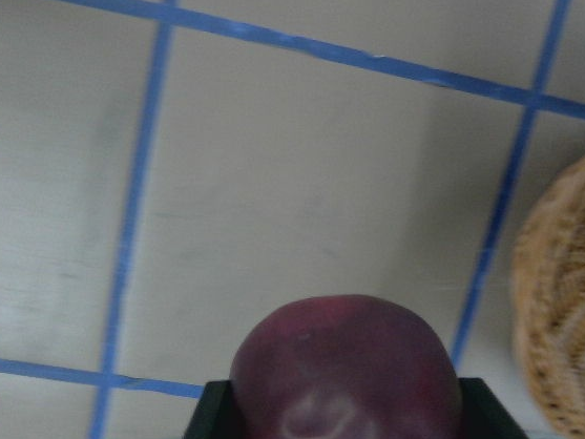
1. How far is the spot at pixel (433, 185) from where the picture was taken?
roughly 302 millimetres
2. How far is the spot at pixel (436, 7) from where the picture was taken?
roughly 285 millimetres
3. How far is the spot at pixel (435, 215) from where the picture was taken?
roughly 305 millimetres
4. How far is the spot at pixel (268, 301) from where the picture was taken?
roughly 316 millimetres
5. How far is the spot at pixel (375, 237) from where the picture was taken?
roughly 308 millimetres
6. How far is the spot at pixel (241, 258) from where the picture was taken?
roughly 309 millimetres
